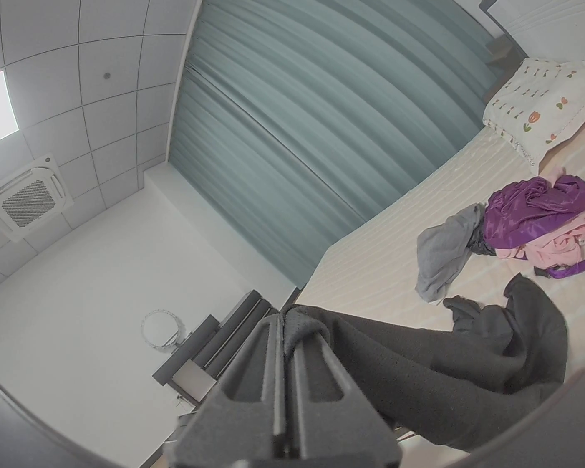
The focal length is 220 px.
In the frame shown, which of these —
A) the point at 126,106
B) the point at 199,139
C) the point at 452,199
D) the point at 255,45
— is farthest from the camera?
the point at 199,139

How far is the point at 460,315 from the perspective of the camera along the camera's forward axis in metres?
0.433

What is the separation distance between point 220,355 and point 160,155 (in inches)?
114.58

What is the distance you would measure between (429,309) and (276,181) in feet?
6.263

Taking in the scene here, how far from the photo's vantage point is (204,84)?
1.870 meters

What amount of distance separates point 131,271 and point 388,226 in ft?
10.088

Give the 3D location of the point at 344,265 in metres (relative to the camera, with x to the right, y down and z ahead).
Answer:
(0.327, 0.201, 1.343)

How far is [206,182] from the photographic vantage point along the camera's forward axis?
2.845 metres

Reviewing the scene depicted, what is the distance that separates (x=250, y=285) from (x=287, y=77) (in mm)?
2514

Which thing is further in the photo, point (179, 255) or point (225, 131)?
point (179, 255)

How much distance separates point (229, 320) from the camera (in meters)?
2.592

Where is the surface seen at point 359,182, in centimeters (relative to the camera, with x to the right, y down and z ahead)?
(57.7, -42.9, 176.6)

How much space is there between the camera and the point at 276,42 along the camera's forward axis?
4.339ft

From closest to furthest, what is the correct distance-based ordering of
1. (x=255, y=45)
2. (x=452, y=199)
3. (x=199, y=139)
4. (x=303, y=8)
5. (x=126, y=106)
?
(x=452, y=199), (x=303, y=8), (x=255, y=45), (x=126, y=106), (x=199, y=139)

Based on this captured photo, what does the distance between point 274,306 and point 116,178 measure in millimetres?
2820

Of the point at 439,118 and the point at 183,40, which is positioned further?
the point at 183,40

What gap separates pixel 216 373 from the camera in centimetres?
221.7

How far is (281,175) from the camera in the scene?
2.130 meters

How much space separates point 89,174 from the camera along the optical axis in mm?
1878

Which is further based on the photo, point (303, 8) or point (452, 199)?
point (303, 8)

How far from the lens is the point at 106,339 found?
201.2cm

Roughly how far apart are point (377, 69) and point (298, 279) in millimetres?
2648

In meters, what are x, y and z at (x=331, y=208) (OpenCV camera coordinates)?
(0.380, -0.246, 2.076)
